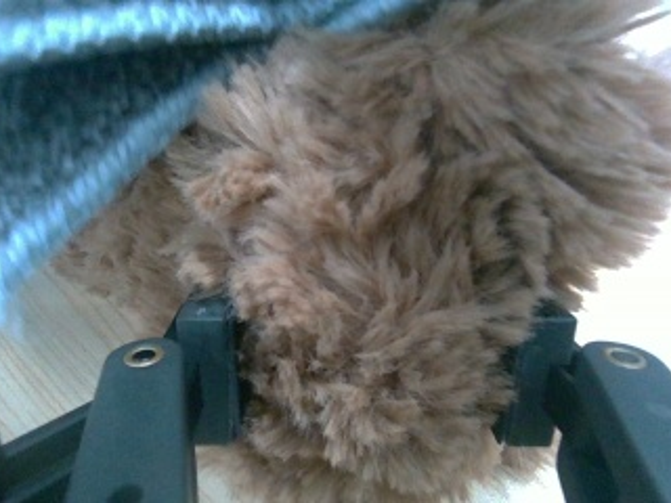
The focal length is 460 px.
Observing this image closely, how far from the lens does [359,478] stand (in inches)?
3.27

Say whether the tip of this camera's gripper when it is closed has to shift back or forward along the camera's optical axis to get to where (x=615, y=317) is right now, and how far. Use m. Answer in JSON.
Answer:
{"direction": "forward", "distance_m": 0.049}

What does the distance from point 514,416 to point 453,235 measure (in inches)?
1.29

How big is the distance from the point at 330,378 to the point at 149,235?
51 millimetres

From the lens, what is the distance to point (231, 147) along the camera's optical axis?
7.9 centimetres

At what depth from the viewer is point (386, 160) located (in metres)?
0.075

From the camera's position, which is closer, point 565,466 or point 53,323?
point 565,466

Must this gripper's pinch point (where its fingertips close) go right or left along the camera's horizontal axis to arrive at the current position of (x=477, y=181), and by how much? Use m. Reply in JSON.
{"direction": "right", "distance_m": 0.019}

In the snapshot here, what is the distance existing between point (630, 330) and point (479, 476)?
10.0cm

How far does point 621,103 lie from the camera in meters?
0.072

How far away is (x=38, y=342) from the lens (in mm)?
171

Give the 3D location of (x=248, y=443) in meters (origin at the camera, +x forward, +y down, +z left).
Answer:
(0.087, 0.037, 0.017)

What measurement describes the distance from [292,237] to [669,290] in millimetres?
158

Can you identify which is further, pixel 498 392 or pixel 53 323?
pixel 53 323

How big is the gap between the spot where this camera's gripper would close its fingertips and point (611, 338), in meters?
0.100

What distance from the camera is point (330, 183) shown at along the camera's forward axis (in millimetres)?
75

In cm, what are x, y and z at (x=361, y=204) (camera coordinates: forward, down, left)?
(7.6, -0.8, -0.4)

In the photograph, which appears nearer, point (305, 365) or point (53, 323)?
point (305, 365)

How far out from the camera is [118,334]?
17.1cm

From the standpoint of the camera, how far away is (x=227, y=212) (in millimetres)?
79

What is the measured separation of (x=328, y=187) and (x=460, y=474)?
0.190 feet

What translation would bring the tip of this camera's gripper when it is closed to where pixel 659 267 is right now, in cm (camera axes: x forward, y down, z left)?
(6.4, 0.0, -11.8)

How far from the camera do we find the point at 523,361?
0.076 metres

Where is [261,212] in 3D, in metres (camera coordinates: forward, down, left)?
(0.079, -0.007, 0.013)

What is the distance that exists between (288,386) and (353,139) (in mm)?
44
